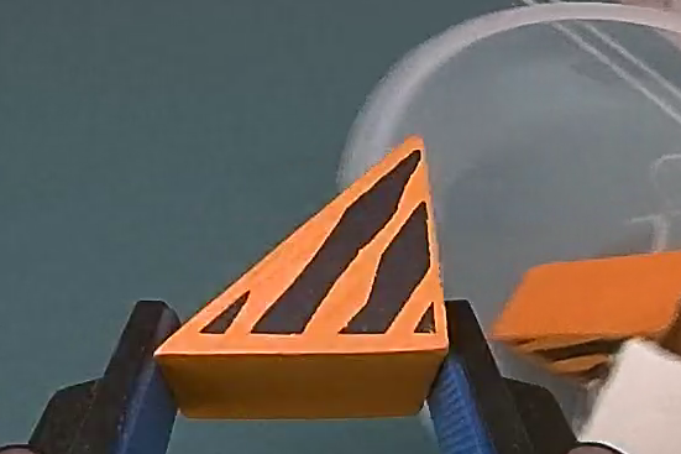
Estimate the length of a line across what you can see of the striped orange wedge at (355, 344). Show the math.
Physical size ≈ 3.2 cm
Endpoints: (275, 248), (413, 414)
Size in pixels = √((413 − 275)² + (414 − 248)²) = 216 px
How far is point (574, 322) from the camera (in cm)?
19.2
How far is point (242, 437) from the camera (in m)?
0.18
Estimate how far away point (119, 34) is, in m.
0.31
